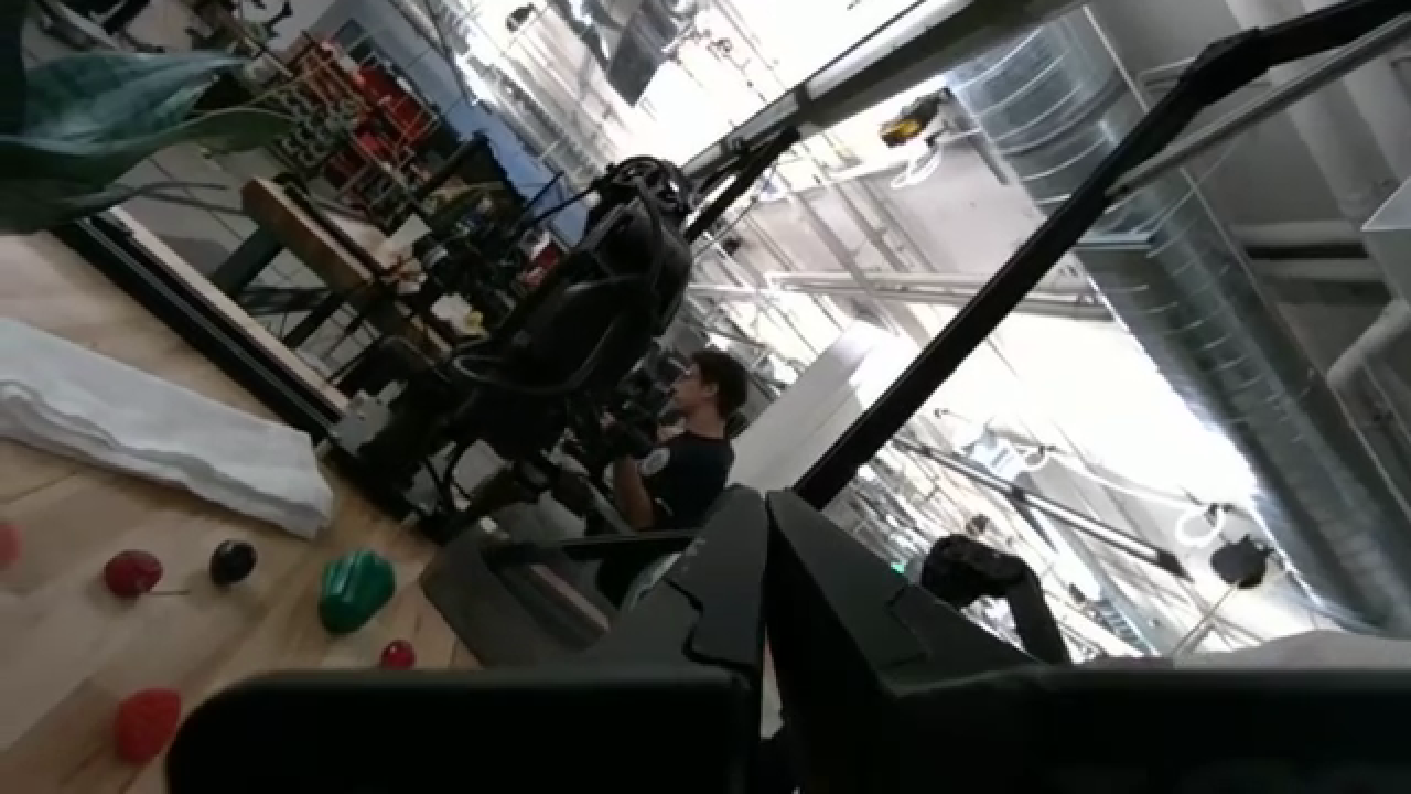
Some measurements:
On a centred gripper, which side is a bumper pad against the red cherry at (135, 570) least needed, right or left?
A) right
B) left

A) right

Reading the photo right to left like a line of Arabic text, do you come to the white cloth at (91, 409) after or before the photo's centre?
A) after
B) before

A) after

